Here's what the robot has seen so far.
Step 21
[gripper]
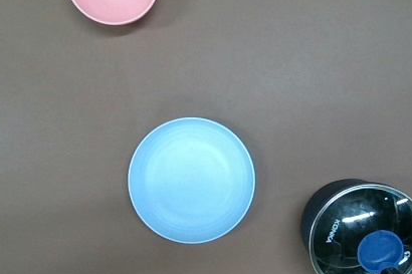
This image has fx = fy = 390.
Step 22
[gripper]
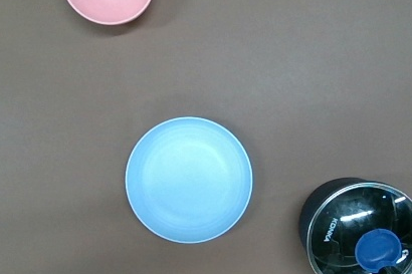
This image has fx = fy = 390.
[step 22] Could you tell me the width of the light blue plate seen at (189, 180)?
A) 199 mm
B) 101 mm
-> A) 199 mm
